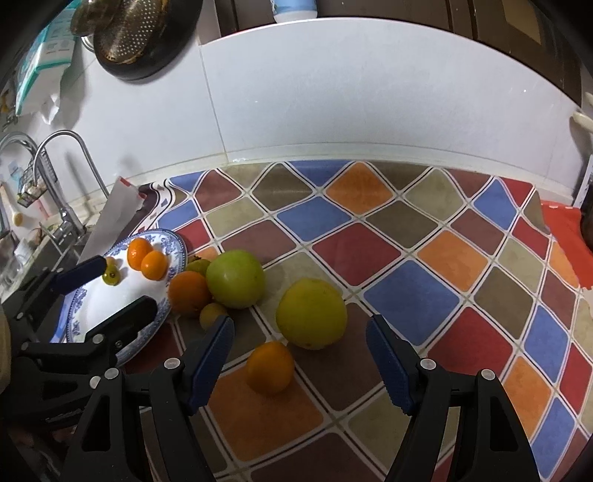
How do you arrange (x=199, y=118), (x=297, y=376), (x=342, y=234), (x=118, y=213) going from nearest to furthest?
(x=297, y=376) → (x=342, y=234) → (x=199, y=118) → (x=118, y=213)

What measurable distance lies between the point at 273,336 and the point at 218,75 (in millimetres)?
336

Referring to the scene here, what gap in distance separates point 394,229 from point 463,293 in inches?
4.26

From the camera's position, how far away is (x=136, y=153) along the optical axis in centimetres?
33.4

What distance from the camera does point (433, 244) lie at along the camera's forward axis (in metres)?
0.22

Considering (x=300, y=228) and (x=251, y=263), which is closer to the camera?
(x=251, y=263)

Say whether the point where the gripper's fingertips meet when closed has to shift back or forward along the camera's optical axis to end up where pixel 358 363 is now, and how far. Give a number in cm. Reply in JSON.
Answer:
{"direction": "forward", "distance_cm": 2.2}

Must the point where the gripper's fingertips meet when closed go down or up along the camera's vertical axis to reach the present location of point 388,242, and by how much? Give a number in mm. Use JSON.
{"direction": "up", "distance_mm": 50}

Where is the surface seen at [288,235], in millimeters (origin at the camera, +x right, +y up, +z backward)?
(-12, 23, -259)

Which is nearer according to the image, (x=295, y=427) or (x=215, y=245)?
(x=295, y=427)

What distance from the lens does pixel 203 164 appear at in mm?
344

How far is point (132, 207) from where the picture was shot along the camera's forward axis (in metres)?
0.35

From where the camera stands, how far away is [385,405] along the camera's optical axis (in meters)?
0.12

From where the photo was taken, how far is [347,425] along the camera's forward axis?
12.0 cm

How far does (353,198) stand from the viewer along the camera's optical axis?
29.4 centimetres

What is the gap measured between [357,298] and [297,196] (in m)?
0.18

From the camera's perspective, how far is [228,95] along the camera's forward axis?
0.840 feet

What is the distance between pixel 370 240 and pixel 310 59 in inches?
9.50

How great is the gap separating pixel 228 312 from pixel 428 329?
175 millimetres

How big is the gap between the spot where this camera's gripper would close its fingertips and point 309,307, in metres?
0.01

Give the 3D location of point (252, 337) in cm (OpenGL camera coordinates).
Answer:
(-3.8, -6.7, -17.7)

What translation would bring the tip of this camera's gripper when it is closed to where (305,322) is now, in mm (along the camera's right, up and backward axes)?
(2, -5, -10)

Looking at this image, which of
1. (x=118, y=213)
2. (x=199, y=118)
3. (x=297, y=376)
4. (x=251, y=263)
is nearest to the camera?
(x=297, y=376)

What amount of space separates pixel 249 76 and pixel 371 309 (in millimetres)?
319

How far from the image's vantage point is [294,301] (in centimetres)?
14.5

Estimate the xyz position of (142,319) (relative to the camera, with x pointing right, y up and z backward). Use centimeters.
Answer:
(-9.6, -3.9, -11.2)
